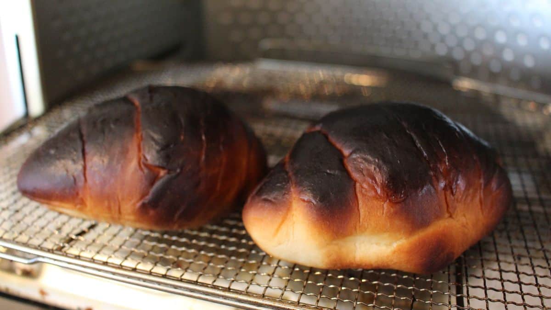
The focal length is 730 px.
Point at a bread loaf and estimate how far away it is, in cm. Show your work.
Position in the image: (379, 191)
Opposite edges: (243, 211), (505, 175)
Size in pixels = √((505 - 243)² + (211 - 175)²) = 264 px
Physical size ≈ 10.3 cm
Depth = focal length · physical size / size in pixels = 730 · 10.3 / 264 = 28.5 cm
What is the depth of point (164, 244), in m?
0.31
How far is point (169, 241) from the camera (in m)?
0.31
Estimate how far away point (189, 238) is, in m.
0.31
